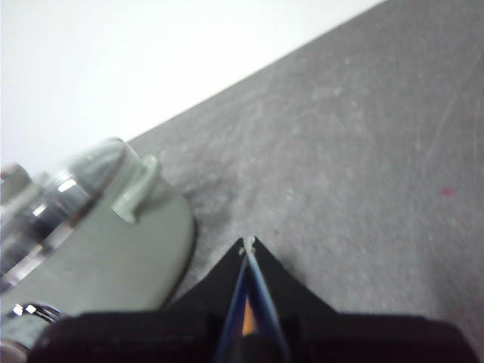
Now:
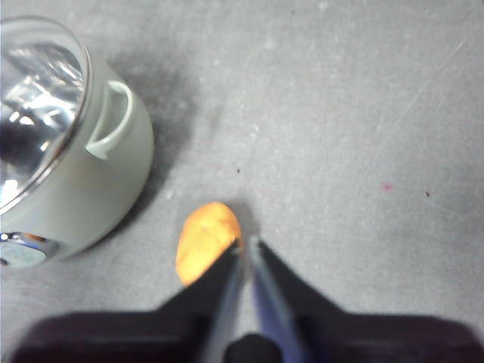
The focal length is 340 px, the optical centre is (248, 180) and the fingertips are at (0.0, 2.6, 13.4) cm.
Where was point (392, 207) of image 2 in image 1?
[463, 209]
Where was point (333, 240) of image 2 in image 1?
[397, 267]
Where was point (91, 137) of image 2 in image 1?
[117, 199]
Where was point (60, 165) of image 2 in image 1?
[83, 224]
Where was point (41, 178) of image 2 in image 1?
[61, 239]
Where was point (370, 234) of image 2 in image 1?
[445, 246]
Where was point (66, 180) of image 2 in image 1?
[92, 237]
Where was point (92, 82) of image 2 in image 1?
[125, 160]
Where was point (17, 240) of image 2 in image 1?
[45, 315]
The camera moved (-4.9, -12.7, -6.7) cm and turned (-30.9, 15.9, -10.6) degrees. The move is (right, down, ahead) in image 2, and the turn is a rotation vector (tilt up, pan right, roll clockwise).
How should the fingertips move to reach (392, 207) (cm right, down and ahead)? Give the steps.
Match in image 1: (463, 209)
Lens distortion: small
Corrected for the turn = (463, 209) rotated by (30.9, -15.9, 10.6) degrees = (366, 54)
Parallax in y = 54 - 207 = -153 px
Pixels from centre = 54 - 180 = -126 px
Depth = (focal length × move down - pixels from centre × move ahead) / parallax = (340 × (-12.7) - (-126) × (-6.7)) / (-153) = (-4318 - 844.2) / (-153) = -5162.2 / (-153) = 33.7 cm
Right of the camera = (x - centre x) × depth / focal length = (392 - 248) × 33.7 / 340 = 14.3 cm
Down from the camera = (y - centre y) × depth / focal length = (207 - 180) × 33.7 / 340 = 2.7 cm
Offset = (right, down, depth) - fingertips = (14.3, 2.7, 33.7) - (0.0, 2.6, 13.4) = (14.3, 0.1, 20.3) cm
Between the fingers? no
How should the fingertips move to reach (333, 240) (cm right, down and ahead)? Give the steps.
Match in image 1: (397, 267)
Lens distortion: small
Corrected for the turn = (397, 267) rotated by (30.9, -15.9, 10.6) degrees = (292, 95)
Parallax in y = 95 - 240 = -145 px
Pixels from centre = 95 - 180 = -85 px
Depth = (focal length × move down - pixels from centre × move ahead) / parallax = (340 × (-12.7) - (-85) × (-6.7)) / (-145) = (-4318 - 569.5) / (-145) = -4887.5 / (-145) = 33.7 cm
Right of the camera = (x - centre x) × depth / focal length = (333 - 248) × 33.7 / 340 = 8.4 cm
Down from the camera = (y - centre y) × depth / focal length = (240 - 180) × 33.7 / 340 = 5.9 cm
Offset = (right, down, depth) - fingertips = (8.4, 5.9, 33.7) - (0.0, 2.6, 13.4) = (8.4, 3.3, 20.3) cm
Between the fingers? no
